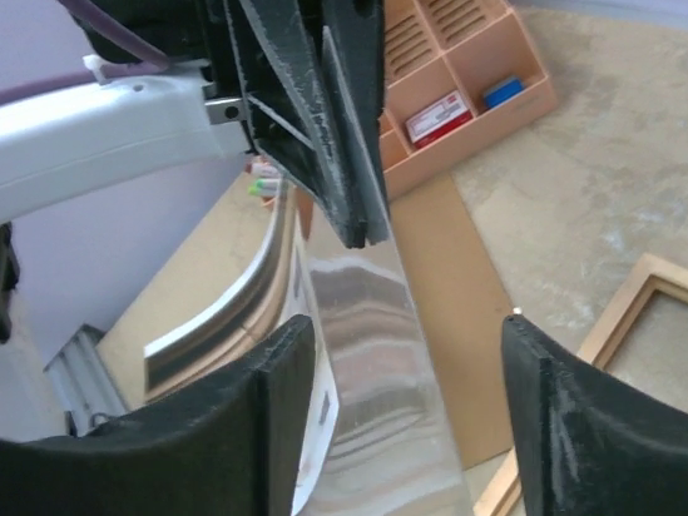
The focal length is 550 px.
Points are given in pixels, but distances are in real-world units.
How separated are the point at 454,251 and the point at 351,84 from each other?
1.232 ft

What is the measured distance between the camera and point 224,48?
228 millimetres

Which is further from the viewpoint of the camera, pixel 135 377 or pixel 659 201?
pixel 135 377

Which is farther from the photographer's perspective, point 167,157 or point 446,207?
point 446,207

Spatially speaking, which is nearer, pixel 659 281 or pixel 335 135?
pixel 335 135

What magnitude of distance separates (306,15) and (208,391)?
0.140 metres

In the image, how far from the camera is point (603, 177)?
0.488 metres

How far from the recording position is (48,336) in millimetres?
837

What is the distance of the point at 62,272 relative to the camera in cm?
80.2

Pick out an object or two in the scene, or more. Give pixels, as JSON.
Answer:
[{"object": "thin clear glazing sheet", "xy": [374, 450]}]

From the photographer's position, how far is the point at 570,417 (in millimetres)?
81

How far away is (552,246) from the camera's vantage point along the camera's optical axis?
1.593ft

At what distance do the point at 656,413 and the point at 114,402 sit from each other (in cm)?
75.3

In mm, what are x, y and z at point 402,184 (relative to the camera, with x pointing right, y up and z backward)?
(68, 82, -611)

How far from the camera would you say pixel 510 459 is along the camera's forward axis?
1.330 feet

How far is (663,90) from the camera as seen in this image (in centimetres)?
49.7

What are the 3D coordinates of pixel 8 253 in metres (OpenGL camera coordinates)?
(-0.226, 0.003, -0.400)

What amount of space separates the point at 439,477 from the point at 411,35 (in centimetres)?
58.1
